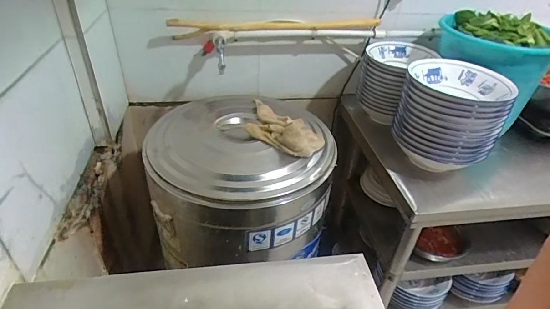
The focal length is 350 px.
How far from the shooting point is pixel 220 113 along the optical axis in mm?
942

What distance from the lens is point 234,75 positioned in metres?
1.136

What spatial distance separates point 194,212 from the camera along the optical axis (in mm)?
730

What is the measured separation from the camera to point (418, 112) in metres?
0.857

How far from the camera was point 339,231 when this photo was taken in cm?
152.9

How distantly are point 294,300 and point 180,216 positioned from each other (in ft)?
1.058

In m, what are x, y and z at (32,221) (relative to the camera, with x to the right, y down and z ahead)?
(-0.437, 0.122, 0.625)

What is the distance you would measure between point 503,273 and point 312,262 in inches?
37.63

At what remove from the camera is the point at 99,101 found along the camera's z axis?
0.893m

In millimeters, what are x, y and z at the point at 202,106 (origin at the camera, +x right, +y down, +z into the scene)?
(-202, -134, 972)

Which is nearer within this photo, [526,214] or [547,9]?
[526,214]

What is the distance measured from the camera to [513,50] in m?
0.890

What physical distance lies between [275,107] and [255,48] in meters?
0.192

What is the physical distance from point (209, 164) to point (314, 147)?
257 mm

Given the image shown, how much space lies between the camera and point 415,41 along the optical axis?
3.755ft

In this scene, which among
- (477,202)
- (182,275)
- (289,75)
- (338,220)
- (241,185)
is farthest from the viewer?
(338,220)

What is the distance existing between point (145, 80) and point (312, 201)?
0.771 metres

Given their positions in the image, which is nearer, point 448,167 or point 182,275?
point 182,275

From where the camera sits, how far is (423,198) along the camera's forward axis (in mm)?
839

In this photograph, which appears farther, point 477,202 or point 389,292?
point 389,292

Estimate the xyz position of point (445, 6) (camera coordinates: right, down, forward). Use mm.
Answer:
(552, -483, 1128)

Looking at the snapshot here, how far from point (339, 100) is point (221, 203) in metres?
0.739

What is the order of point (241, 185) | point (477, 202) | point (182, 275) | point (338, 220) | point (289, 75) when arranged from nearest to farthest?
point (182, 275)
point (241, 185)
point (477, 202)
point (289, 75)
point (338, 220)
